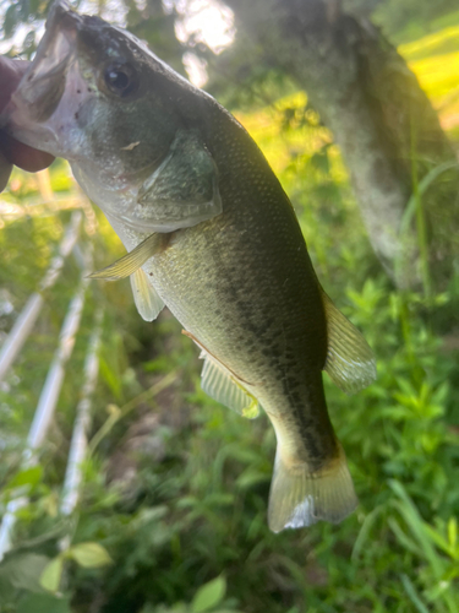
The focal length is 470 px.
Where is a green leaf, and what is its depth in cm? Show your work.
Position in the image: (89, 555)
Edge pixels: (66, 552), (111, 560)
Size in the image = √((111 - 66)² + (560 - 552)²) = 46 px
Actual size ≈ 5.0 cm
Distance = focal length × actual size / size in the image = 470 × 5.0 / 46 = 51.1 cm
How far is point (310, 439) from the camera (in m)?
0.358
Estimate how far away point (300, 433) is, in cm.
35.9
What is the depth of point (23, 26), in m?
0.317
